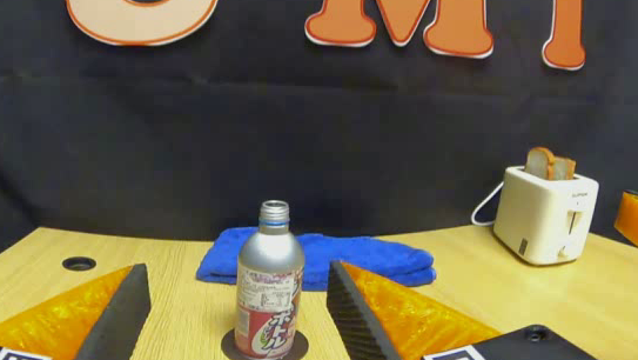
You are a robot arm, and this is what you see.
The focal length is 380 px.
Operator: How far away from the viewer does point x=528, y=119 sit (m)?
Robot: Its depth is about 0.710m.
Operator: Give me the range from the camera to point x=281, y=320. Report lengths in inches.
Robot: 12.8in or so.
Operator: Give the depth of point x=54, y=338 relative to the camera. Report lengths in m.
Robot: Close to 0.081m.
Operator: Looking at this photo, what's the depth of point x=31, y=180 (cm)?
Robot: About 52.7cm.
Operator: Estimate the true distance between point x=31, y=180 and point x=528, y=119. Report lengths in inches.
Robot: Just about 38.7in.
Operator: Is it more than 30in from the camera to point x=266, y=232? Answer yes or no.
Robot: no
